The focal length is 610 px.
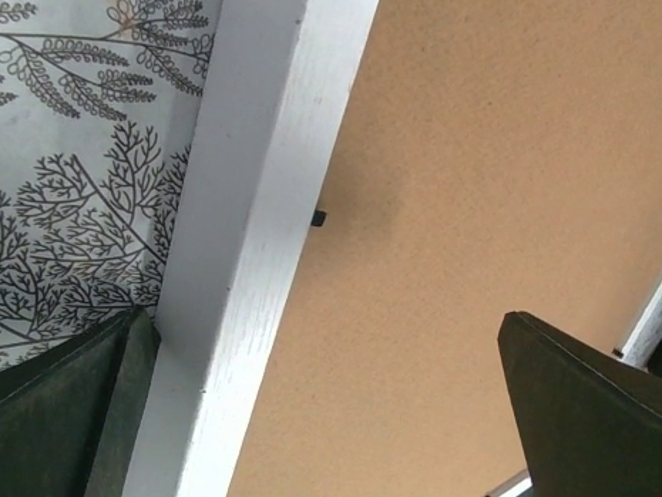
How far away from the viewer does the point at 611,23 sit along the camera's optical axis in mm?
201

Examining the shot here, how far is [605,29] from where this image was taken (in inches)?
7.90

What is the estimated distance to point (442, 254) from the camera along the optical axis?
199 mm

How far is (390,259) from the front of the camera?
0.182 m

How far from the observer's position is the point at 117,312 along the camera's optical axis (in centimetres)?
14.6

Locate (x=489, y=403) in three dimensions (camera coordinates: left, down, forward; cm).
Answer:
(-7.7, 7.6, 29.8)

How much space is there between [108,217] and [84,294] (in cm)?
2.0

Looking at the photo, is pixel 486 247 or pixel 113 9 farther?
pixel 486 247

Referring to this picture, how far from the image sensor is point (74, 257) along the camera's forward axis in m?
0.132

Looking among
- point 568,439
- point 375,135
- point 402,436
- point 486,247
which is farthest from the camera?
point 402,436

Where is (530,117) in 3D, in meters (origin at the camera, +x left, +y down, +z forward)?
(-0.064, -0.042, 0.195)

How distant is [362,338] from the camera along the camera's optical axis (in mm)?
193

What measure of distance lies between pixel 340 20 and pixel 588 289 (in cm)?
24.3

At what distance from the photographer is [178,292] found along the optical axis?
14.3 cm

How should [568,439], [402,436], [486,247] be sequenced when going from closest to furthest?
[568,439] < [486,247] < [402,436]

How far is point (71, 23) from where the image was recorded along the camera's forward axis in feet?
0.352

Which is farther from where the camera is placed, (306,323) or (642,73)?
(642,73)

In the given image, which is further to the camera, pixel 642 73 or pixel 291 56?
pixel 642 73

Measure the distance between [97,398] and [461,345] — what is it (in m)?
0.162

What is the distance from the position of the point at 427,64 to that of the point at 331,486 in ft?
0.519

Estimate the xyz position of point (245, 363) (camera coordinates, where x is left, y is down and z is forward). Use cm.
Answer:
(2.1, 2.8, 15.0)

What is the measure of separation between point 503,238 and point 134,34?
0.494 ft

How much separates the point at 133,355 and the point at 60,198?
0.037 m
